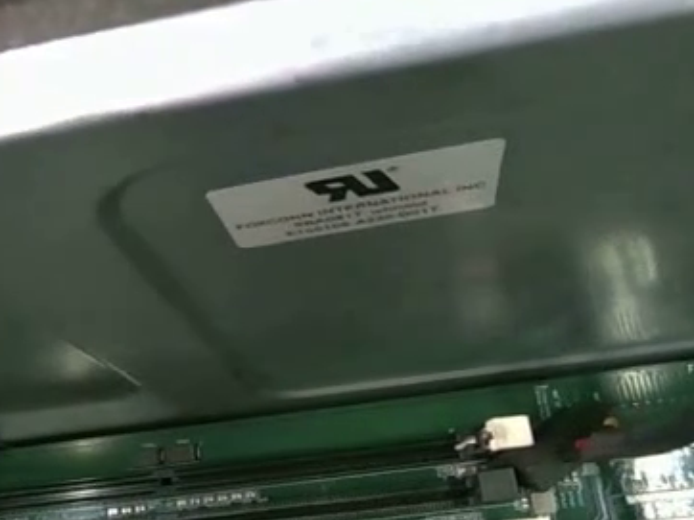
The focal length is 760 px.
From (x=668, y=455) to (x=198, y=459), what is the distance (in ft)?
0.348

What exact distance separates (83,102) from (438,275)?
0.075 m

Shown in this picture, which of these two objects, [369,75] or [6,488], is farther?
[6,488]

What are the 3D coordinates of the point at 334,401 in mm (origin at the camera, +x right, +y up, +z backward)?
(-3, -34, -181)

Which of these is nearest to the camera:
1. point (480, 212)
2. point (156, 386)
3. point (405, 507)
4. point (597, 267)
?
point (480, 212)

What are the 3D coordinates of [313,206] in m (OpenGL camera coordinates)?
(-0.004, 0.006, -0.083)

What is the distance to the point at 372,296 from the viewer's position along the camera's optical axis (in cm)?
11.4

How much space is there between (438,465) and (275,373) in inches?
1.86

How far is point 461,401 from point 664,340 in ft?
0.148

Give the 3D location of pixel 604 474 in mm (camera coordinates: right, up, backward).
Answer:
(57, -48, -174)

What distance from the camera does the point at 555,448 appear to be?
0.157 m

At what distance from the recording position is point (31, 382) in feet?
0.440

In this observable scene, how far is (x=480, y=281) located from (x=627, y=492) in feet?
0.280

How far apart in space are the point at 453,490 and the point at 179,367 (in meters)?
0.071

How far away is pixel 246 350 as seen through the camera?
133mm

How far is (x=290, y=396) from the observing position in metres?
0.173

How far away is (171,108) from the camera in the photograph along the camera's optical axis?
0.041 meters

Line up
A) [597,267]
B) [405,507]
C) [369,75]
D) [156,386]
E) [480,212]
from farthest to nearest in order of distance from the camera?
[405,507] > [156,386] > [597,267] > [480,212] > [369,75]

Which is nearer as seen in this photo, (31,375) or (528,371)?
(31,375)

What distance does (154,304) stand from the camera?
0.103 meters

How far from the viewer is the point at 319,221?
8.7cm

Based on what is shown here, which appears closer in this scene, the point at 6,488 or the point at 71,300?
the point at 71,300

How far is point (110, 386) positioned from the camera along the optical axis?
0.472 feet
